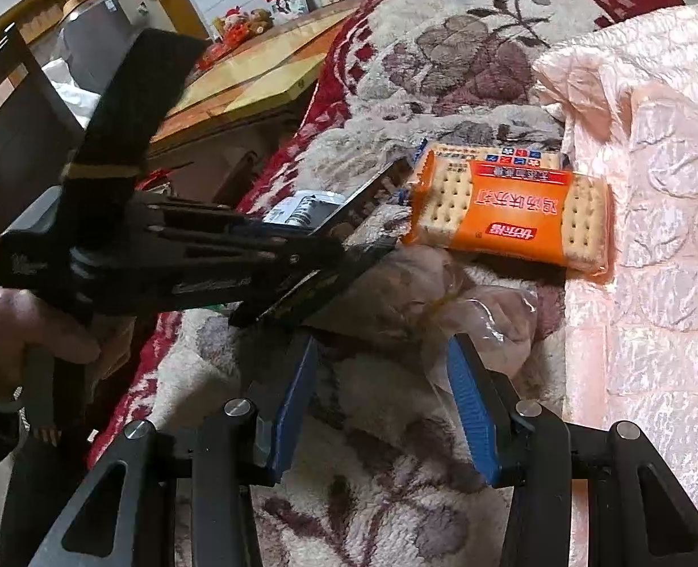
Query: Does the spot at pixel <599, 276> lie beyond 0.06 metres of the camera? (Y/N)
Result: Y
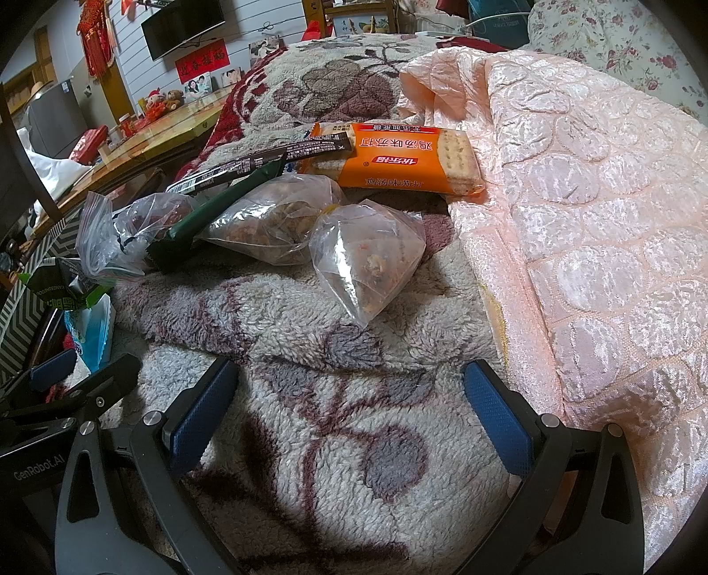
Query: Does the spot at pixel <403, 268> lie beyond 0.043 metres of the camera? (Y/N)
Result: Y
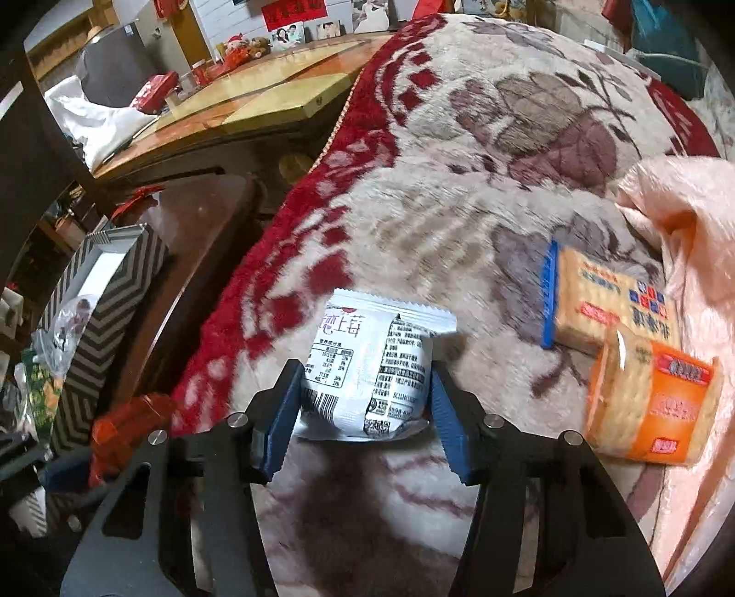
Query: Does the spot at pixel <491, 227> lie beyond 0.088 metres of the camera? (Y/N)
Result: Y
